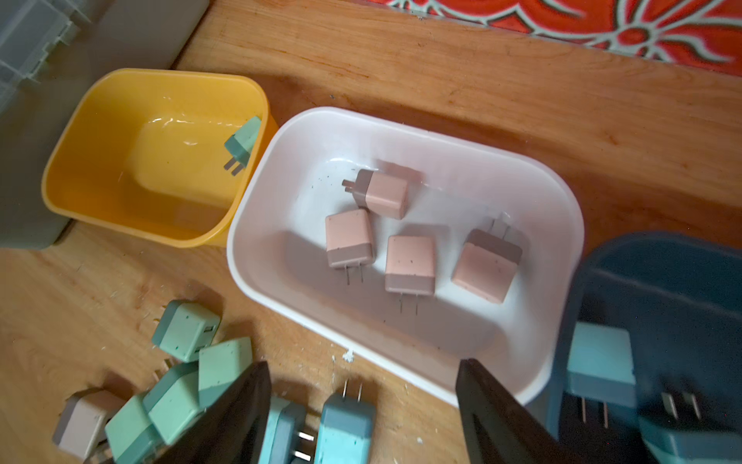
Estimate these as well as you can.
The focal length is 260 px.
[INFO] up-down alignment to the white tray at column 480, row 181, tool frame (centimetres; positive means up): 2
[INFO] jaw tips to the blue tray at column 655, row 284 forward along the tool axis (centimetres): 10
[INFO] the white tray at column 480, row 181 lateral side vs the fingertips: right
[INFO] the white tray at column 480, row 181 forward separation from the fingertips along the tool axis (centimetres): 15
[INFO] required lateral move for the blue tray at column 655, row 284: right
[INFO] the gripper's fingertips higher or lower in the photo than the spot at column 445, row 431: higher
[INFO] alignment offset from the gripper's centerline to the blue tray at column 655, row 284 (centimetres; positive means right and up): (22, -4)
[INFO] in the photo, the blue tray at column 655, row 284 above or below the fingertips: above
